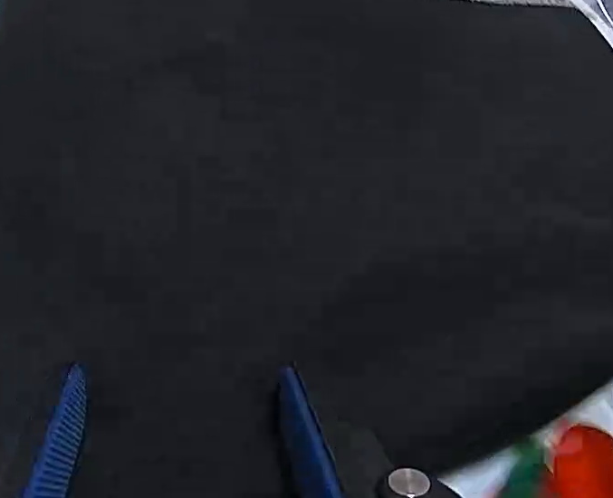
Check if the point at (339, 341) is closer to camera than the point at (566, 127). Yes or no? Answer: Yes
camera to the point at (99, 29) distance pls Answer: 19.3 cm
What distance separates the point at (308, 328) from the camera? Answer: 15.2 cm
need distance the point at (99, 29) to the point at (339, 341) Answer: 14.7 cm
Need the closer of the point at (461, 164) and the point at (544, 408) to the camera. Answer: The point at (544, 408)
